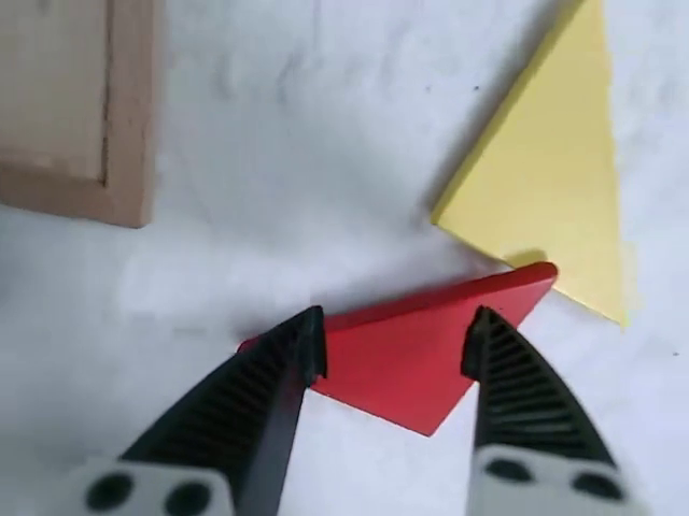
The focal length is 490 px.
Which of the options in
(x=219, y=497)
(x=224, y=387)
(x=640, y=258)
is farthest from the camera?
(x=640, y=258)

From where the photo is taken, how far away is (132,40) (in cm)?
13.0

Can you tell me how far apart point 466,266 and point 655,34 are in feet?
0.261

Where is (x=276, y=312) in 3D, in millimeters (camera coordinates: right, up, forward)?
(-20, -20, 156)

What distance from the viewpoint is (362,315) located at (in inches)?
5.88

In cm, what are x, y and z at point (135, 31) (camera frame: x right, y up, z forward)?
(-5.3, 5.8, 12.9)

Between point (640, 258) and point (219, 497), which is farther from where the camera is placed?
point (640, 258)

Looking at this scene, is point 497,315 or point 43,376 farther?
point 43,376

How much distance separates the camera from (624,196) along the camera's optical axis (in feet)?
0.470

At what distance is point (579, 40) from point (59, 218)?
0.152 metres

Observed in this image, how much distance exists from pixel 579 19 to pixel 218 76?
94 millimetres

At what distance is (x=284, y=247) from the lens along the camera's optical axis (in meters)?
0.150

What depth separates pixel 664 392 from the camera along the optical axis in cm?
16.4

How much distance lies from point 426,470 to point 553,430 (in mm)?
103

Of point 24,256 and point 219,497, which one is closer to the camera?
point 219,497

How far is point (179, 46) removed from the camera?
0.430 ft

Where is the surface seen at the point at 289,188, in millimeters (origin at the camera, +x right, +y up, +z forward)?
(-15, 18, 144)

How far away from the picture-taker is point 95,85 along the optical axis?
13.4cm

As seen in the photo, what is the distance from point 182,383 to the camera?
16.6cm

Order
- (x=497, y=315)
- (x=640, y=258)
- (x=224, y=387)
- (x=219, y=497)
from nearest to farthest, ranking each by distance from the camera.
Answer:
(x=219, y=497), (x=224, y=387), (x=497, y=315), (x=640, y=258)

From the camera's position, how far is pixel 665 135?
13.8 cm

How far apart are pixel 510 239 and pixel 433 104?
4.3 centimetres

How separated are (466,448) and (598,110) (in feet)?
0.387
